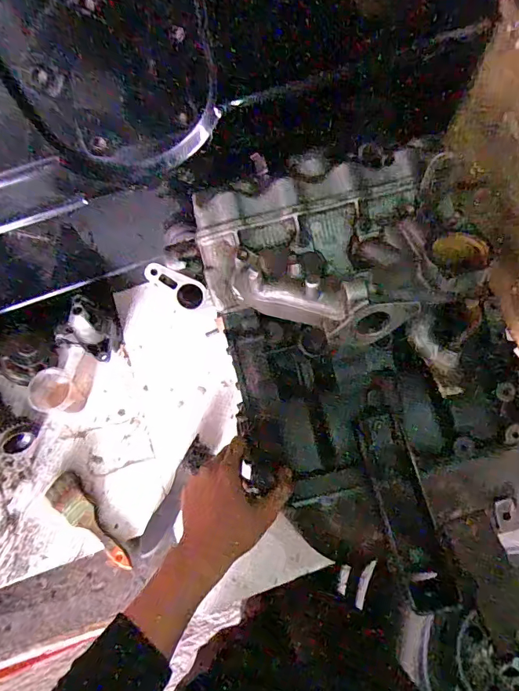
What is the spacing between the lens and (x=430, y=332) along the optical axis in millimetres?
490

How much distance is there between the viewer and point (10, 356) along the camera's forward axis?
711mm

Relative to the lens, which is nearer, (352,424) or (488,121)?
(352,424)

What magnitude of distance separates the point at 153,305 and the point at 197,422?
9.21 inches

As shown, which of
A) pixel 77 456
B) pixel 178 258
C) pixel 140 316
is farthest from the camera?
pixel 140 316

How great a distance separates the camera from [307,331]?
523 millimetres

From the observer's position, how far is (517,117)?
0.58 metres

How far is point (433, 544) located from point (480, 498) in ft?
0.24

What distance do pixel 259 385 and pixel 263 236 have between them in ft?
0.57

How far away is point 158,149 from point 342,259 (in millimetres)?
289

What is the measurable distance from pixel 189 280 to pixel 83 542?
17.73 inches

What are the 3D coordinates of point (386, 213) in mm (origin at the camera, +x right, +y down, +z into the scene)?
(147, -152, 509)

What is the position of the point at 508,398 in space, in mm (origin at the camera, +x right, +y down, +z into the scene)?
(279, 59, 496)

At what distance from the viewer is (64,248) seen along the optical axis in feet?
2.38

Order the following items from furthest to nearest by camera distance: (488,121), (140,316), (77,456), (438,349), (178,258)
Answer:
(140,316), (77,456), (488,121), (178,258), (438,349)

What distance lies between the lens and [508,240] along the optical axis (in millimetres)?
678

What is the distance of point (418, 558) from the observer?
20.20 inches

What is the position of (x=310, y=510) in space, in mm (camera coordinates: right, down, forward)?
(60, 196, 526)

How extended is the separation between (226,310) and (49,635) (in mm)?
563

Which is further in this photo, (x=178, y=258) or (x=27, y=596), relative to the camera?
(x=27, y=596)

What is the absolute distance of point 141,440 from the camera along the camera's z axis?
73.5 cm

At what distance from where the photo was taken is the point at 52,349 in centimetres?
76.3
